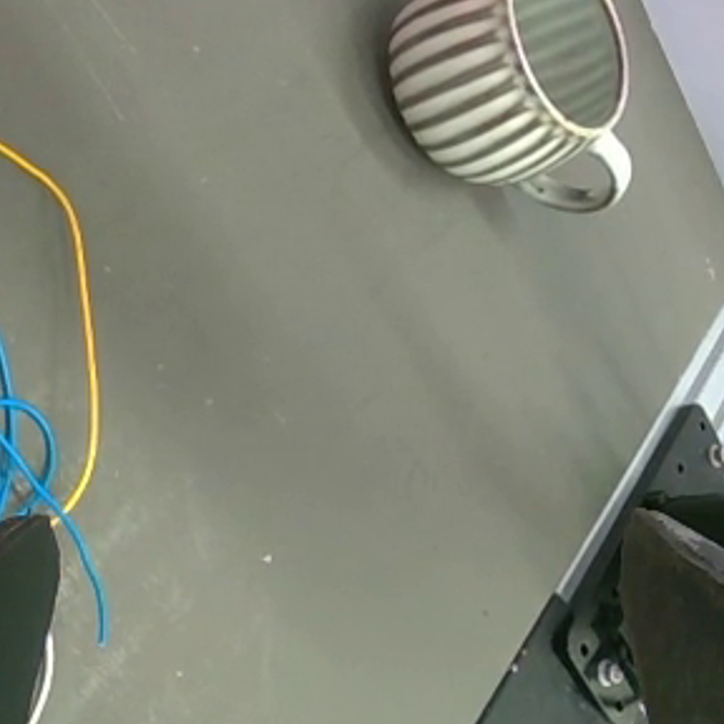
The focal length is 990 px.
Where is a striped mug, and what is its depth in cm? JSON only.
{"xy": [509, 71], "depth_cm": 39.4}
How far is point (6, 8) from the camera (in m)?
0.327
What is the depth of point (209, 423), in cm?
36.2
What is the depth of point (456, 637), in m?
0.436
